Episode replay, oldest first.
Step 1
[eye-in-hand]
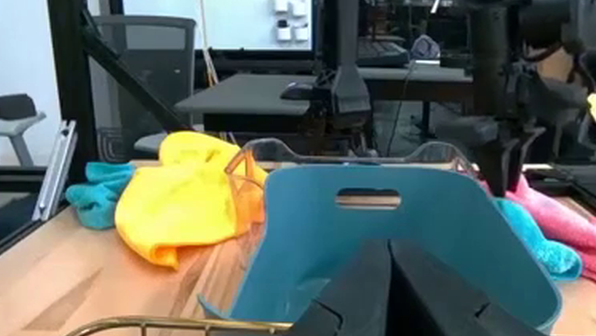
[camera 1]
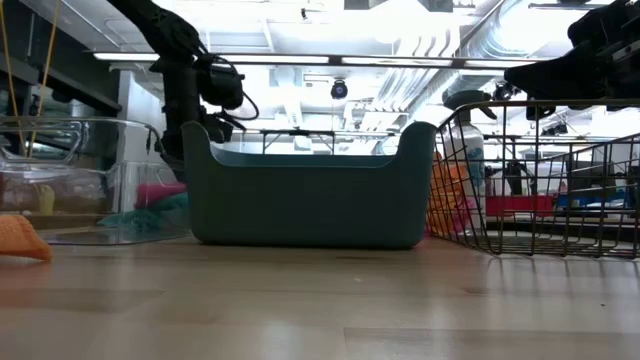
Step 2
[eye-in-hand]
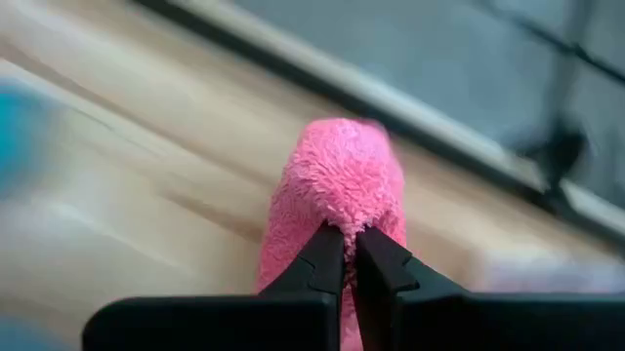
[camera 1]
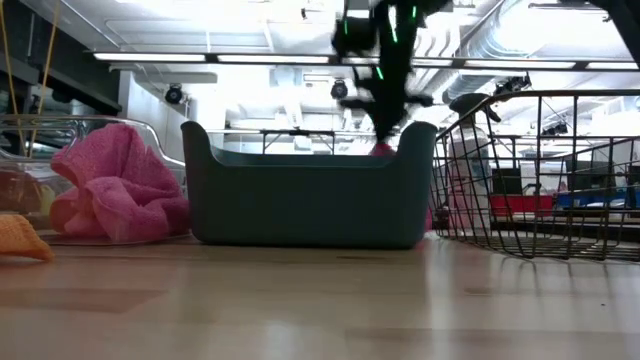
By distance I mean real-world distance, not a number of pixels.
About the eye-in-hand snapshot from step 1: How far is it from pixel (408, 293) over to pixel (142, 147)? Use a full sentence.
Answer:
The direct distance between pixel (408, 293) and pixel (142, 147) works out to 80.9 cm.
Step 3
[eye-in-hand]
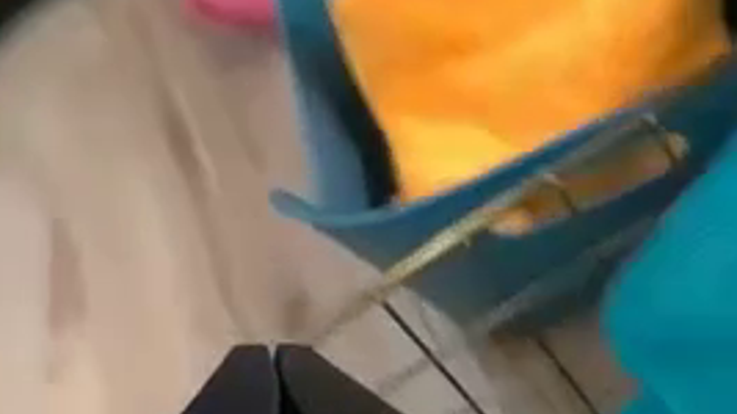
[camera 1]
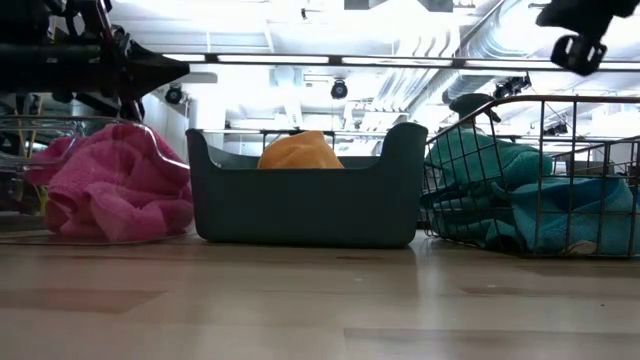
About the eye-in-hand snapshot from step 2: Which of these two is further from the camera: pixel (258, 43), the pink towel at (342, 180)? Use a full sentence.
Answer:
Between pixel (258, 43) and the pink towel at (342, 180), the more distant from the lens is pixel (258, 43).
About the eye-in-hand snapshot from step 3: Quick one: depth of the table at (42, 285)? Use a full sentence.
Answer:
The table at (42, 285) appears at a camera distance of 53.6 cm.
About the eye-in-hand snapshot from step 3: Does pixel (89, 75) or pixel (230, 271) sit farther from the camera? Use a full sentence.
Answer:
Of pixel (89, 75) and pixel (230, 271), the camera is farther from pixel (89, 75).
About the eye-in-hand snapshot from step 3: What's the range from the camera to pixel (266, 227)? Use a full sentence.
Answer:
The depth of pixel (266, 227) is 47.4 cm.
